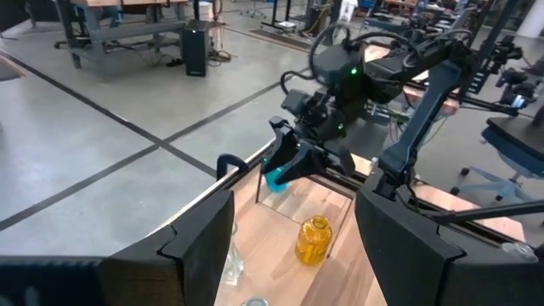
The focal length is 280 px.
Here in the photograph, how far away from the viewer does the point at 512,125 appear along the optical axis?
2.020m

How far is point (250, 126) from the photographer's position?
2.769 meters

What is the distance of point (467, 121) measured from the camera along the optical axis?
328.5cm

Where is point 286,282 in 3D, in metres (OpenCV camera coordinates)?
(0.023, 0.234, 0.504)

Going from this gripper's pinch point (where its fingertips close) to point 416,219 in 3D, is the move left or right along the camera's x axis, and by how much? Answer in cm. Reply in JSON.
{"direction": "right", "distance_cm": 3.1}

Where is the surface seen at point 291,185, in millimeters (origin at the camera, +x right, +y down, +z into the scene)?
(50, 88, 794)

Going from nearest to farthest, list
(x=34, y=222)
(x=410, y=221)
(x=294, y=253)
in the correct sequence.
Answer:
1. (x=410, y=221)
2. (x=294, y=253)
3. (x=34, y=222)

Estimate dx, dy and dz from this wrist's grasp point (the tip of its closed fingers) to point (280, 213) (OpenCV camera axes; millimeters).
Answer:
(5, 117, 532)

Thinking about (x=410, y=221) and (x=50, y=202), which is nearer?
(x=410, y=221)

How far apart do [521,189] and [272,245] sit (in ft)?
7.707

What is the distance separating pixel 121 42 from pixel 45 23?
207.9cm

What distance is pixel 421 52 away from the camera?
504mm

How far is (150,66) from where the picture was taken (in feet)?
12.069

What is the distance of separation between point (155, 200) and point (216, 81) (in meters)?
2.185

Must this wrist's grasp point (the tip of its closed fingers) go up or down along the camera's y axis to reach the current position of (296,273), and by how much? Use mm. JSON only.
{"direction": "down", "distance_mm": 206}

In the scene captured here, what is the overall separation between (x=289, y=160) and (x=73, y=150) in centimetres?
228.9

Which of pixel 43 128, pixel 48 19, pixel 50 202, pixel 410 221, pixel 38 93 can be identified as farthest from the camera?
pixel 48 19

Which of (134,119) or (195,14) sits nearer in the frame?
(134,119)

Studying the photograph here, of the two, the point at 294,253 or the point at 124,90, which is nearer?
the point at 294,253

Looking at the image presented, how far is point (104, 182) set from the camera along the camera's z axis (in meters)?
1.890

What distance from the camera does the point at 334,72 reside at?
39.0cm

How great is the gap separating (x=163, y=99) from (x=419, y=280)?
324.7 cm

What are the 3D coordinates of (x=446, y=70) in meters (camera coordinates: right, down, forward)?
(0.362, -0.176, 0.571)

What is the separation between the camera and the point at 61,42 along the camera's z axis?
397.5cm

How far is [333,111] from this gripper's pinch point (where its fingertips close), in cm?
34.2

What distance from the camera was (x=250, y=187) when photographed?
2.500 feet

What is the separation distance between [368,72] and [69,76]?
149.05 inches
